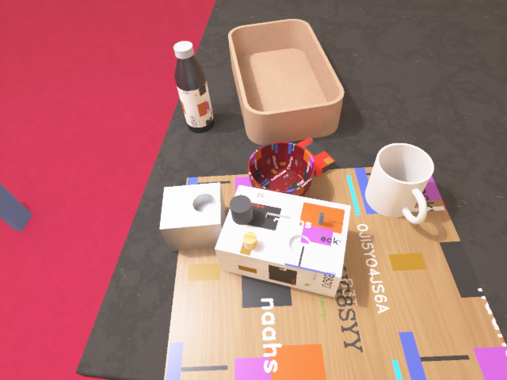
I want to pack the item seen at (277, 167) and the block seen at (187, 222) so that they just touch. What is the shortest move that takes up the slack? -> 0.046 m
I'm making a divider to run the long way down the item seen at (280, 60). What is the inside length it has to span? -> 0.286 m
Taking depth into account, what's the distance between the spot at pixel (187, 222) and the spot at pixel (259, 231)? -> 0.099 m
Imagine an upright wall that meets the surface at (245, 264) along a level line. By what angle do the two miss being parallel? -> 0 degrees
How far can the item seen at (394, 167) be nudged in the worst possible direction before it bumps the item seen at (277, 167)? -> 0.084 m
